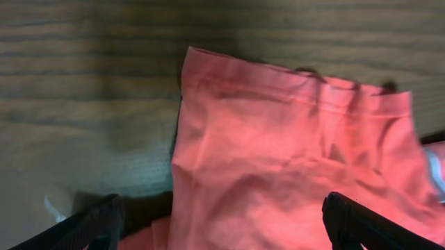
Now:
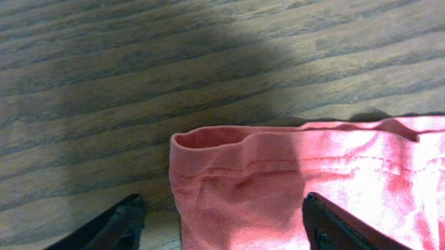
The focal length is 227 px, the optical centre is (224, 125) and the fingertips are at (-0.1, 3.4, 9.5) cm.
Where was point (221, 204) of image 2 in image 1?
[208, 100]
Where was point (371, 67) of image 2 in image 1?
[315, 42]
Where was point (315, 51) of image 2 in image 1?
[282, 23]
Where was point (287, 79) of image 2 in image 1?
[262, 36]
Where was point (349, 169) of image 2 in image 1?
[289, 99]
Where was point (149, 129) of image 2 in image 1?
[171, 45]
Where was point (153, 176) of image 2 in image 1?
[167, 75]
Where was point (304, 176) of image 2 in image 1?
[261, 96]
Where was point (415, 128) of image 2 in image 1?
[331, 83]
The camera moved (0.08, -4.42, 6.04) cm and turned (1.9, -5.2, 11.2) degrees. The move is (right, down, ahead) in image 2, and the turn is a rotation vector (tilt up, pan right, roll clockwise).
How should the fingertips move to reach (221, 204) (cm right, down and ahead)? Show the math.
Match in image 1: (208, 100)
Lens distortion: small
Corrected for the turn = (208, 100) rotated by (-1.9, 5.2, -11.2) degrees = (225, 109)
Parallax in y = 109 - 204 = -95 px
Pixels from centre = 109 - 125 = -16 px
Depth = (focal length * move down - pixels from centre * move ahead) / parallax = (227 * (-4.42) - (-16) * 6.04) / (-95) = (-1003.34 - (-96.64)) / (-95) = -906.7 / (-95) = 9.5 cm
Right of the camera = (x - centre x) * depth / focal length = (221 - 224) * 9.5 / 227 = -0.1 cm
Down from the camera = (y - centre y) * depth / focal length = (204 - 125) * 9.5 / 227 = 3.3 cm
From the fingertips = (right, down, depth) - fingertips = (-0.1, 3.3, 9.5) - (-0.1, 3.4, 9.5) = (0.0, -0.1, 0.0) cm
Is that point where the fingertips would close? yes
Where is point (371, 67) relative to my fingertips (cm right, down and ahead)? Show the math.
Match in image 1: (315, 42)
Lens distortion: small
Corrected for the turn = (315, 42) rotated by (-1.9, 5.2, -11.2) degrees = (320, 29)
Parallax in x = 320 - 371 = -51 px
Pixels from centre = 320 - 224 = 96 px
Depth = (focal length * move right - pixels from centre * move ahead) / parallax = (227 * 0.08 - 96 * 6.04) / (-51) = (18.16 - 579.84) / (-51) = -561.68 / (-51) = 11.0 cm
Right of the camera = (x - centre x) * depth / focal length = (371 - 224) * 11.0 / 227 = 7.1 cm
Down from the camera = (y - centre y) * depth / focal length = (67 - 125) * 11.0 / 227 = -2.8 cm
From the fingertips = (right, down, depth) - fingertips = (7.1, -2.8, 11.0) - (-0.1, 3.4, 9.5) = (7.2, -6.2, 1.5) cm
Is that point where the fingertips would close? no
